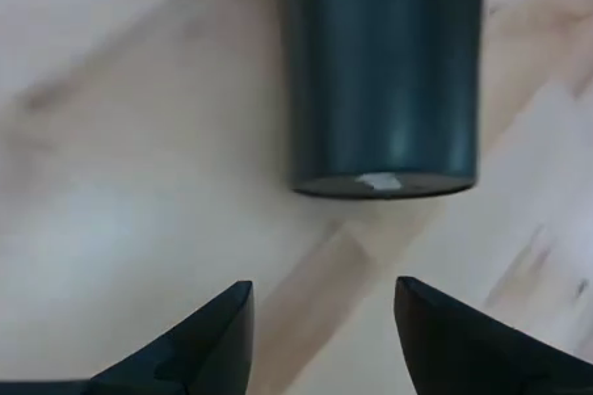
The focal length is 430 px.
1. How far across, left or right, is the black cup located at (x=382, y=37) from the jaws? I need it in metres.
right 0.016 metres
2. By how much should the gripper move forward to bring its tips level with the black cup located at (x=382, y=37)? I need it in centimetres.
2.6 centimetres
